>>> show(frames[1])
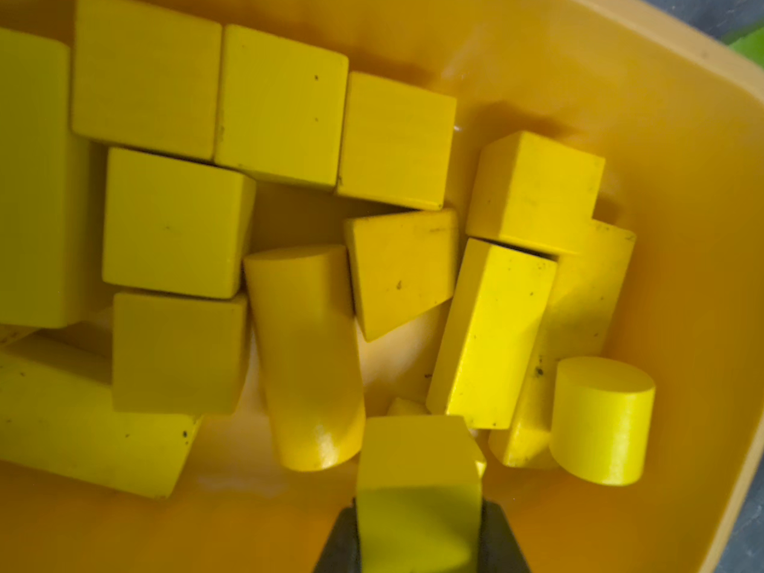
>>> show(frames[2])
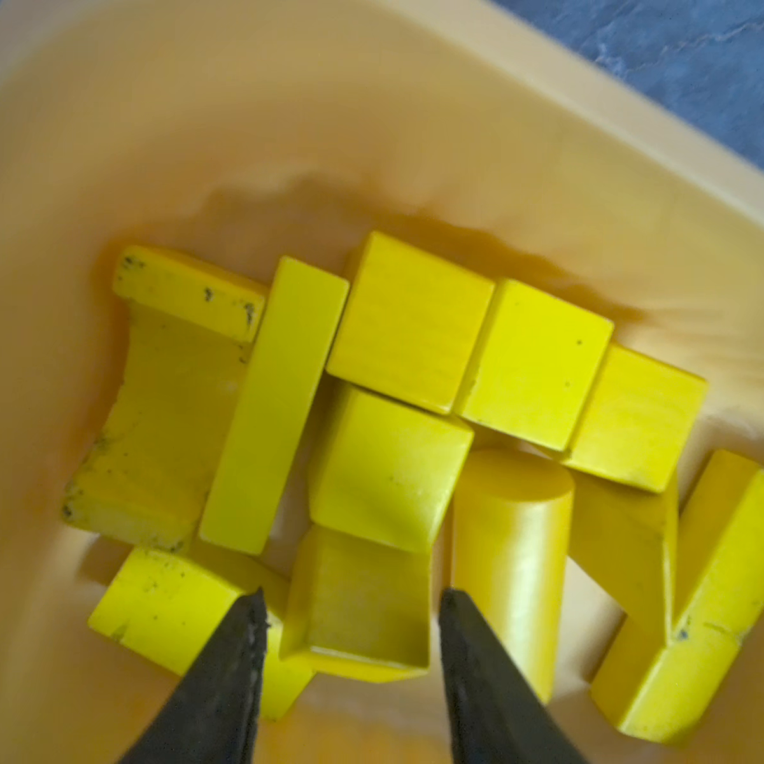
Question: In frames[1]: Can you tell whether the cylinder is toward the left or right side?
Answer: right

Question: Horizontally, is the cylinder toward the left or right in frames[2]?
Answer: right

